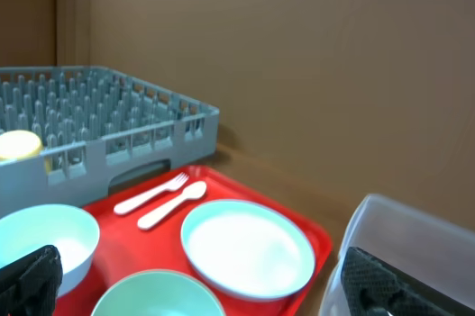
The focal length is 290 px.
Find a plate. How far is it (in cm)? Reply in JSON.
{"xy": [247, 248], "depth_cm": 41.3}
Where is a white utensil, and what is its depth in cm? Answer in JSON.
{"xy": [196, 190], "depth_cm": 51.8}
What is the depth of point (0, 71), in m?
0.684
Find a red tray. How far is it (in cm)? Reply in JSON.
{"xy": [131, 248], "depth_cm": 38.3}
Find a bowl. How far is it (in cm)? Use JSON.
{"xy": [155, 292], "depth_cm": 29.5}
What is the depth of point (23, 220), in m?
0.343
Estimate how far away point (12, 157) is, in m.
0.356
